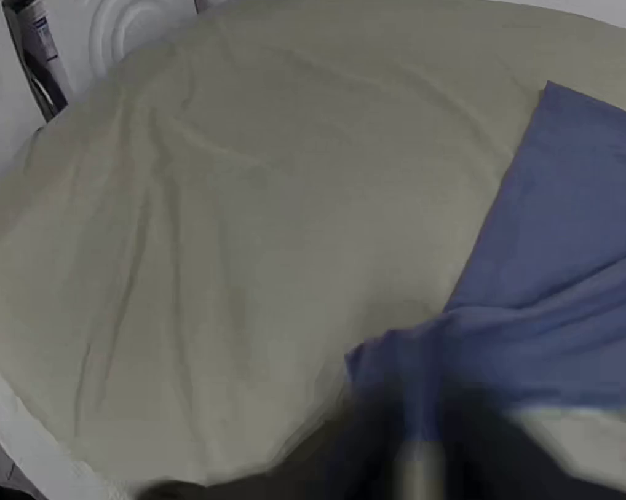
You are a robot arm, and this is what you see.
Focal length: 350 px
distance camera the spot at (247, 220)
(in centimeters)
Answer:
27.0cm
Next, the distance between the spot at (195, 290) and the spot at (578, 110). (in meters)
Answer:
0.396m
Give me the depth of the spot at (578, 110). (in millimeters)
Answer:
268mm
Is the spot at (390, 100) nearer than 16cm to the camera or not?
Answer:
no
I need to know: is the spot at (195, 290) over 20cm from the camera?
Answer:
yes
